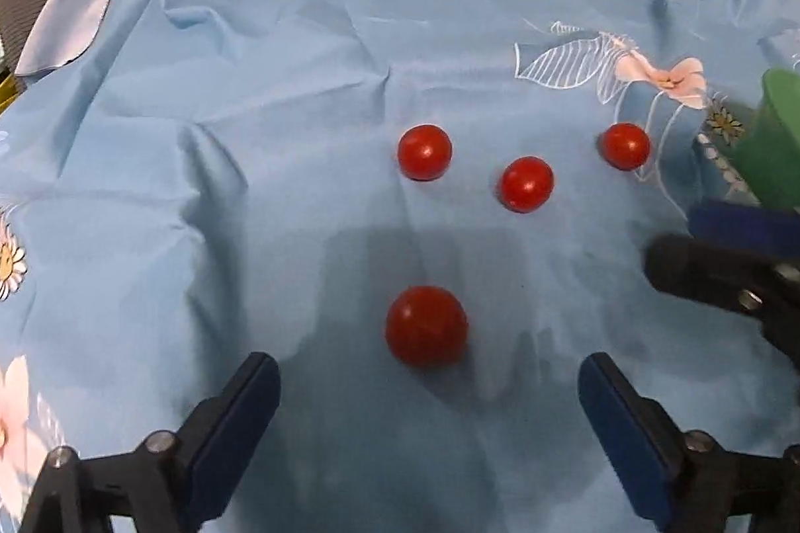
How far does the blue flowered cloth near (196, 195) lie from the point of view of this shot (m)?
0.153 meters
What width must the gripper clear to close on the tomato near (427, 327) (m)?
0.030 meters
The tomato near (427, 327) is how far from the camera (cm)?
13.9 centimeters
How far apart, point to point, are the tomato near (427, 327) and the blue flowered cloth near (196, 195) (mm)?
113 millimeters
